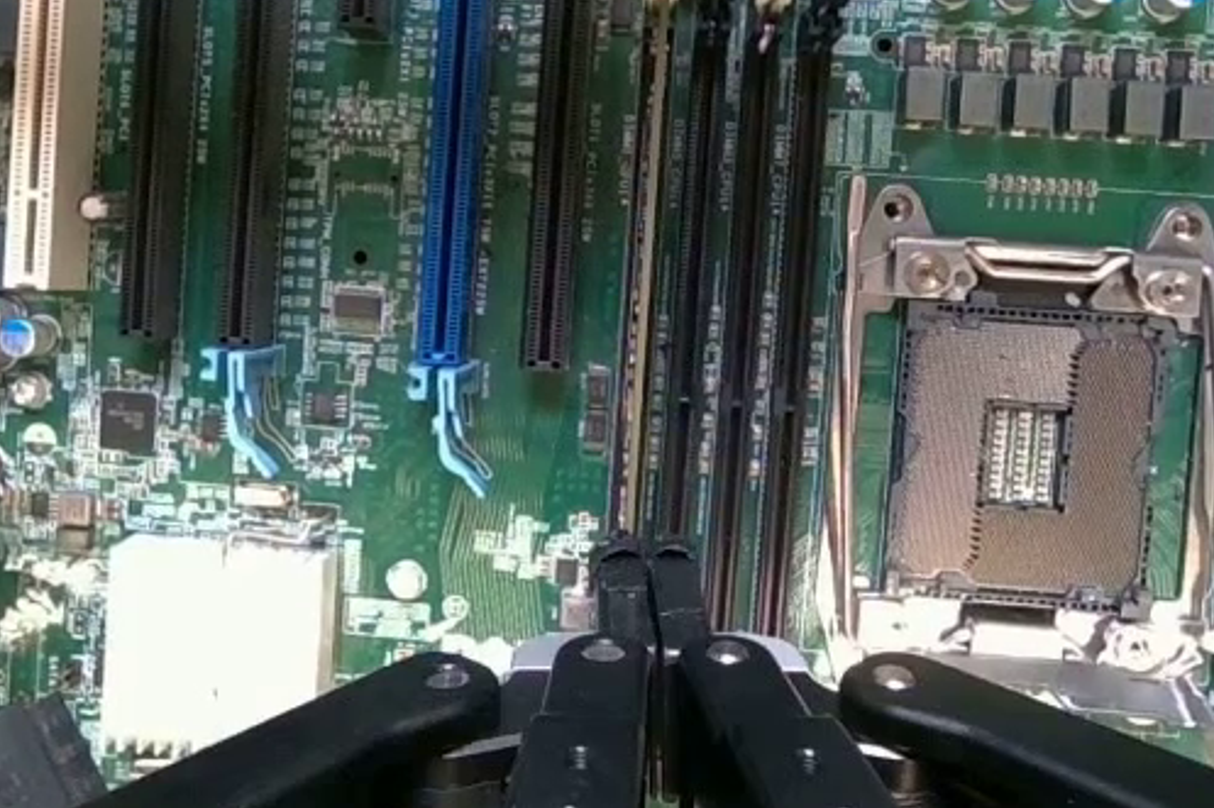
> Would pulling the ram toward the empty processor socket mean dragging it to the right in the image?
Yes
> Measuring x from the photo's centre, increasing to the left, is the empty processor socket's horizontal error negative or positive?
Negative
